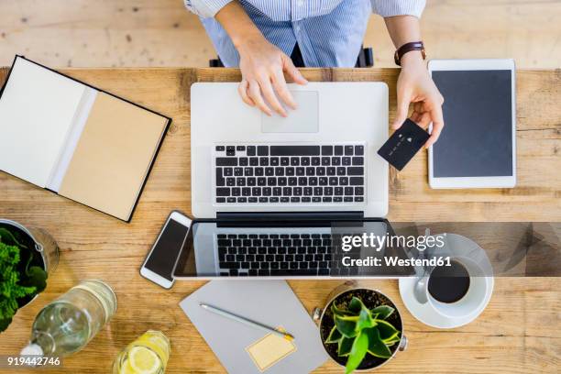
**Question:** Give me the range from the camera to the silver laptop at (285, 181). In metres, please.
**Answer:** 1.074 metres.

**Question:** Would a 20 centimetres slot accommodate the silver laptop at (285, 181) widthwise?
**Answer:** No.

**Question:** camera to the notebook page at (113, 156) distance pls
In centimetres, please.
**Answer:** 108.5 centimetres.

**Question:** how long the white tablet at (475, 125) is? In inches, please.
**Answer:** 9.0 inches.

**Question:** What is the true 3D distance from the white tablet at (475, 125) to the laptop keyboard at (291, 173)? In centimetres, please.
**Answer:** 34.2 centimetres.

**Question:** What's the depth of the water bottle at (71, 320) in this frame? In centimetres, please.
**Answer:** 100.4 centimetres.

